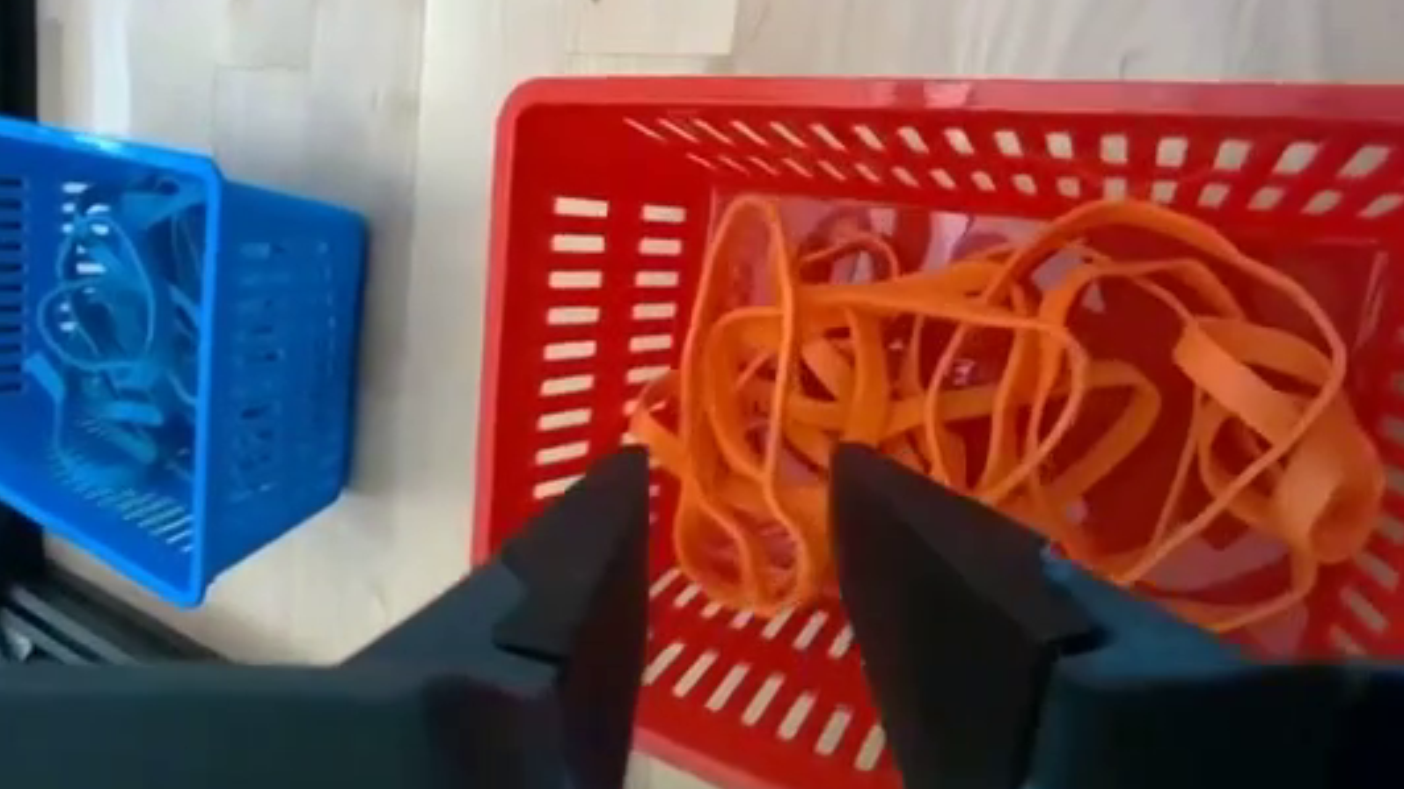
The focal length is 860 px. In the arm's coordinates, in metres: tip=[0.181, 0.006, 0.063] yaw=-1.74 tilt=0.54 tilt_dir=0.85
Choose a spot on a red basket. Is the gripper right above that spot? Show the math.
Red basket: at (571, 259)
Going straight down, the gripper lands at: (851, 426)
Gap right in the picture ~ -0.050 m
Gap up in the picture ~ 0.032 m
Picture right, in the arm's axes = (cos(yaw), sin(yaw)) = (cos(-1.74), sin(-1.74)) = (-0.168, -0.986)
Picture up, in the arm's axes = (-sin(yaw), cos(yaw)) = (0.986, -0.168)
Move = gap right * picture right + gap up * picture up = -0.050 * (-0.168, -0.986) + 0.032 * (0.986, -0.168) = (0.040, 0.044) m
Goal = tip + move = (0.181, 0.006) + (0.040, 0.044) = (0.221, 0.050) m
Distance to move = sqrt(0.040**2 + 0.044**2) = 0.059 m
Lined up (within 0.02 m)? 0.059 >= 0.02, so no
